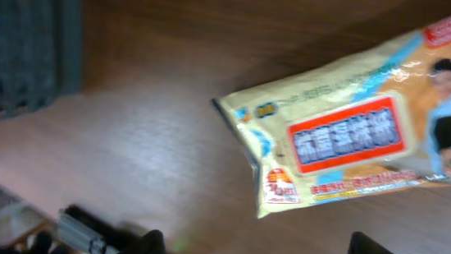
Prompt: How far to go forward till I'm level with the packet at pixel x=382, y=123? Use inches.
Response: 4.6 inches.

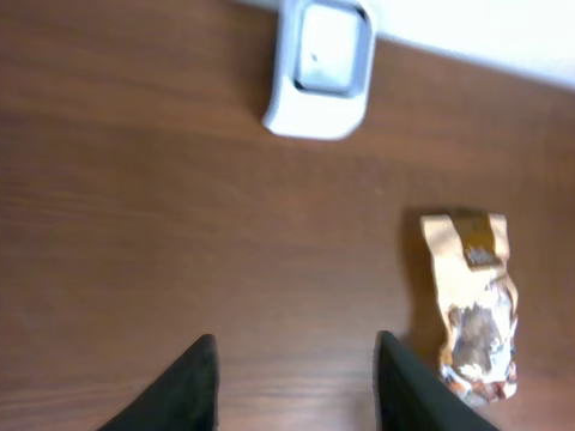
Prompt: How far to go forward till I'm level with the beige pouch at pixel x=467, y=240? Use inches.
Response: 13.3 inches.

